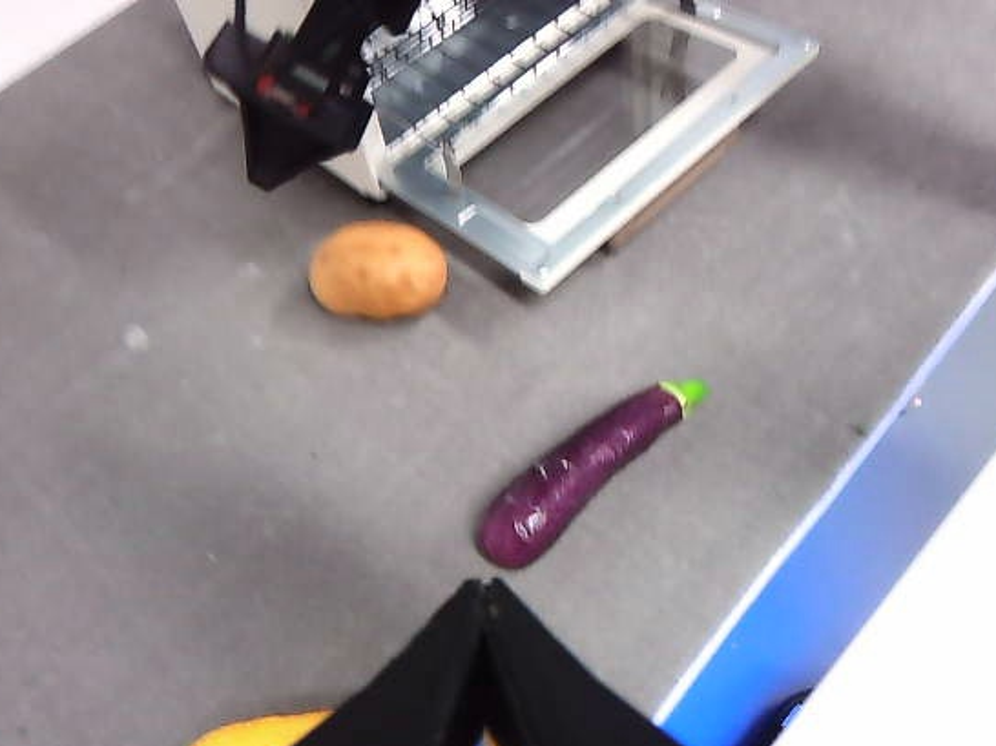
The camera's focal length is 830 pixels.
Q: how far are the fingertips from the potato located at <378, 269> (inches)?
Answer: about 17.2 inches
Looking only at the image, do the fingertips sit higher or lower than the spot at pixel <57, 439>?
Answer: lower
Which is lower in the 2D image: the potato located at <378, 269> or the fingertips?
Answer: the fingertips
